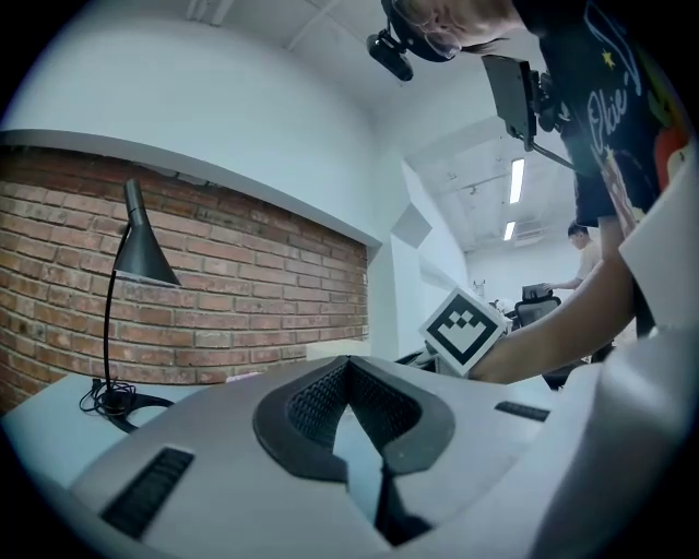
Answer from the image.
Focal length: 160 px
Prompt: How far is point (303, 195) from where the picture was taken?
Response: 59.3 cm.

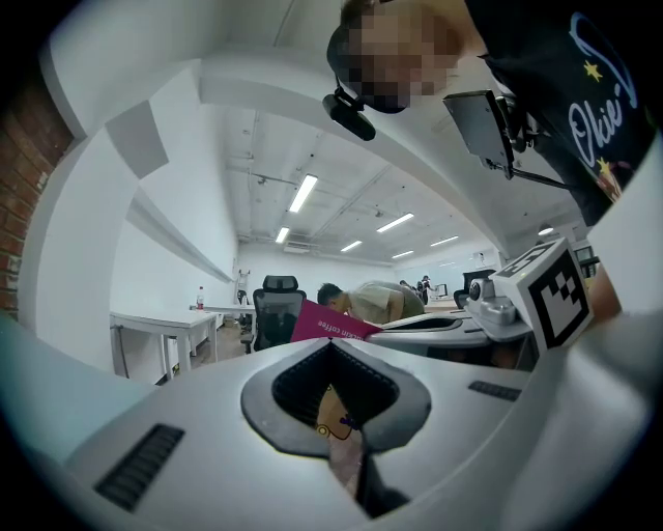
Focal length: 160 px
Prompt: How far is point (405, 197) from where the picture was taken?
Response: 347.6 cm.

